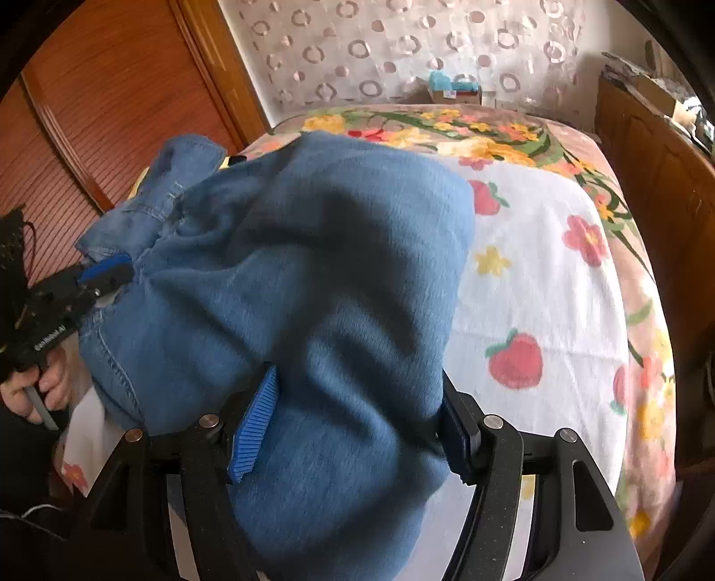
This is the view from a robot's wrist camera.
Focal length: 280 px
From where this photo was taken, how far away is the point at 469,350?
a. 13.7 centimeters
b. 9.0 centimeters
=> a
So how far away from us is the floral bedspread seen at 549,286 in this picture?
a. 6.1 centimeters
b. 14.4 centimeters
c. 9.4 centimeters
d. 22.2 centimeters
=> b
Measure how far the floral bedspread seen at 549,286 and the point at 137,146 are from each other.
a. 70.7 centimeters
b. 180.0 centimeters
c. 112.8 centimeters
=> c
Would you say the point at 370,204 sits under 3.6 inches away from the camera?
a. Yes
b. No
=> b
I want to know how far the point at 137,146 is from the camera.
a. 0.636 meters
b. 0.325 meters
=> a
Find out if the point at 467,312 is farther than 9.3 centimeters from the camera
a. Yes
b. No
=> a
